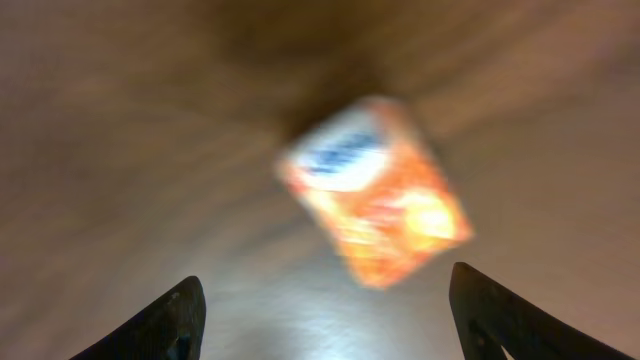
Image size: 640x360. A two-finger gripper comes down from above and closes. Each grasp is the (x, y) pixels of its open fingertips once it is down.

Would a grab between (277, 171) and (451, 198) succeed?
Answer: Yes

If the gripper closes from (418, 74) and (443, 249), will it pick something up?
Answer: No

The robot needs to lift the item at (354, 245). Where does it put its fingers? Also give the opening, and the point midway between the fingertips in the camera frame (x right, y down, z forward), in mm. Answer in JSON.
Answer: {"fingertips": [[307, 231], [430, 146]], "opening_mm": 74, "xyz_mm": [26, 5, 160]}

